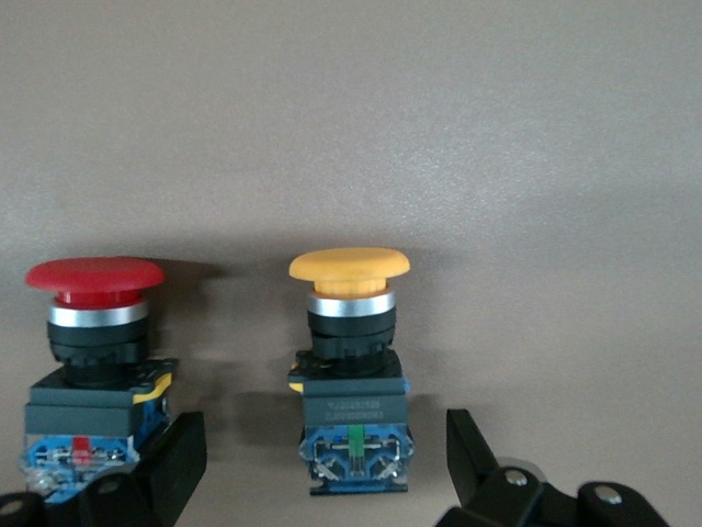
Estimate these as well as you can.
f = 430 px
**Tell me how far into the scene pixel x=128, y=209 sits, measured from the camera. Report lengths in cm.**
Estimated at 15.4 cm.

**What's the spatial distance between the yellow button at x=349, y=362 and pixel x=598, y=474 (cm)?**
They're about 11.4 cm apart.

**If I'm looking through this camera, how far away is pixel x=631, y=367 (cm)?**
I'd estimate 16.2 cm.

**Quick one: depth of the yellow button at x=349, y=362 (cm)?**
13.7 cm from the camera.

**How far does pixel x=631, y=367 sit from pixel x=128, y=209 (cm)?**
I get 19.8 cm.

